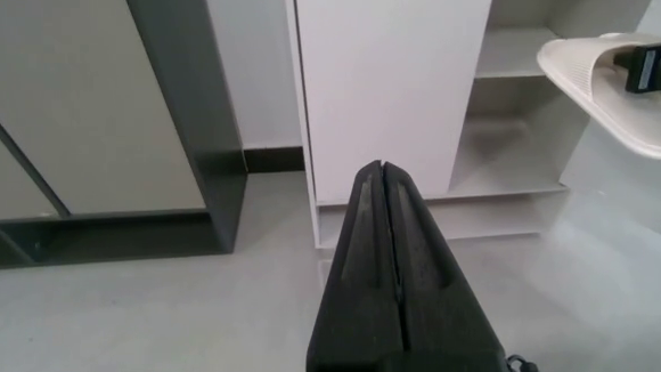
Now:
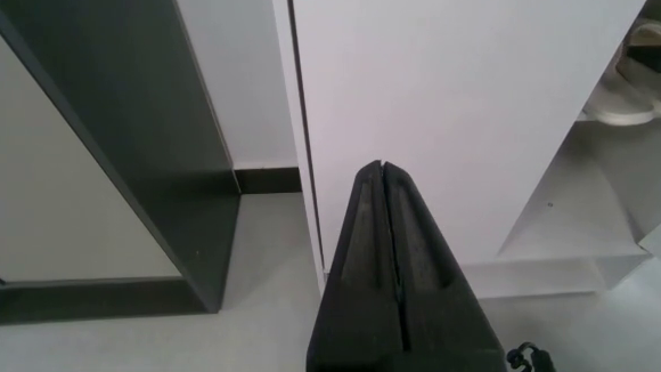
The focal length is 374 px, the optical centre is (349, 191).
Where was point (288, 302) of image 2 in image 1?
[289, 248]
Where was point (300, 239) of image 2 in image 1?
[298, 204]
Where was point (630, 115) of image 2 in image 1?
[524, 68]
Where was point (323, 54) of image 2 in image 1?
[313, 15]
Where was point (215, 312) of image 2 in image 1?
[230, 253]
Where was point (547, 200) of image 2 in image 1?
[490, 154]
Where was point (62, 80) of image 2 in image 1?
[151, 36]
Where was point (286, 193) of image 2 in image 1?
[286, 172]
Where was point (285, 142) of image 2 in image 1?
[287, 125]
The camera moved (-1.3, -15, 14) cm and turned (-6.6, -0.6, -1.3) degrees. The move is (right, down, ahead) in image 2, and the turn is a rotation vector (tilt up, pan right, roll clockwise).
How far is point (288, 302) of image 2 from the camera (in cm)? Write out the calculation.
Match in image 1: (289, 248)
Lens distortion: small
With the camera's turn undone = (289, 248) rotated by (6.6, 0.6, 1.3) degrees = (293, 203)
Disparity in y = 203 - 302 = -99 px
Pixels from centre = 203 - 191 = 12 px
Depth = (focal length * move down - pixels from centre * move ahead) / disparity = (374 * (-15) - 12 * 14) / (-99) = (-5610 - 168) / (-99) = -5778 / (-99) = 58.4 cm
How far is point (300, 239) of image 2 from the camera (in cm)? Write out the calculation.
Match in image 1: (298, 204)
Lens distortion: small
With the camera's turn undone = (298, 204) rotated by (6.6, 0.6, 1.3) degrees = (302, 160)
Disparity in y = 160 - 239 = -79 px
Pixels from centre = 160 - 191 = -31 px
Depth = (focal length * move down - pixels from centre * move ahead) / disparity = (374 * (-15) - (-31) * 14) / (-79) = (-5610 - (-434)) / (-79) = -5176 / (-79) = 65.5 cm
